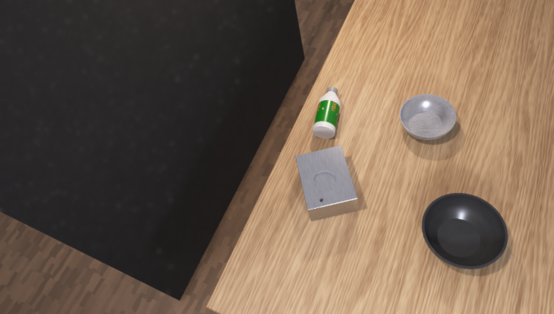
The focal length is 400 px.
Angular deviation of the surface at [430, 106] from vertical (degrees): 41
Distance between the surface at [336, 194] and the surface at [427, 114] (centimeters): 34.4
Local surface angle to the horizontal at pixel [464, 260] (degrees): 43
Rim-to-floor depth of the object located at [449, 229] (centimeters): 5.2
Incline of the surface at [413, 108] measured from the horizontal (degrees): 50
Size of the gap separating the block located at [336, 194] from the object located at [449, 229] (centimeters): 13.9
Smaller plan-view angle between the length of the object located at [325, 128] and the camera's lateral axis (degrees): 76
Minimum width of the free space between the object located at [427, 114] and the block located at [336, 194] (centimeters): 16.2
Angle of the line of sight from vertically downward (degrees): 32
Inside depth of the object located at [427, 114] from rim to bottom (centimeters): 3.8
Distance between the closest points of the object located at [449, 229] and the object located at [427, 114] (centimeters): 15.2
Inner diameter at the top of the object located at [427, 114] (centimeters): 12.6
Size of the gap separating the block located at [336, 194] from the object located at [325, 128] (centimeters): 6.1
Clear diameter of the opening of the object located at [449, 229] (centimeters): 15.2
